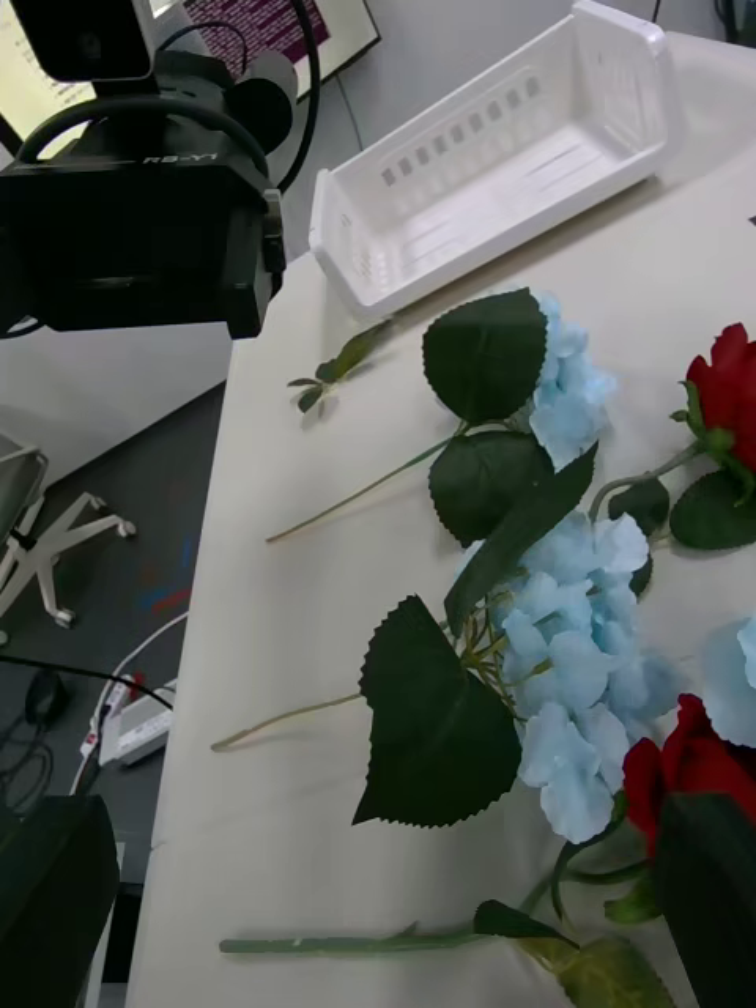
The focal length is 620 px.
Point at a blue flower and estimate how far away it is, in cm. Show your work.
Pixel: (567, 400)
Edge pixels: (540, 381), (615, 386)
Apparent size = √((615 − 540)² + (386 − 381)²) = 75 px
Real size ≈ 5.1 cm
Distance from the camera = focal length × real size ÷ apparent size = 620 × 5.1 ÷ 75 = 42.2 cm
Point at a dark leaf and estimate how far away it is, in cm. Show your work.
Pixel: (487, 358)
Edge pixels: (425, 371), (544, 348)
Apparent size = √((544 − 425)² + (371 − 348)²) = 121 px
Real size ≈ 8.6 cm
Distance from the camera = focal length × real size ÷ apparent size = 620 × 8.6 ÷ 121 = 44.1 cm
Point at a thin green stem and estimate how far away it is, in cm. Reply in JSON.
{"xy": [689, 452], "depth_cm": 37.2}
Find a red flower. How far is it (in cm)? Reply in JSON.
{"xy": [693, 753], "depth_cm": 22.6}
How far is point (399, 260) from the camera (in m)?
0.78
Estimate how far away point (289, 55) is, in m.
1.76
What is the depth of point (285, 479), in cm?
61.1
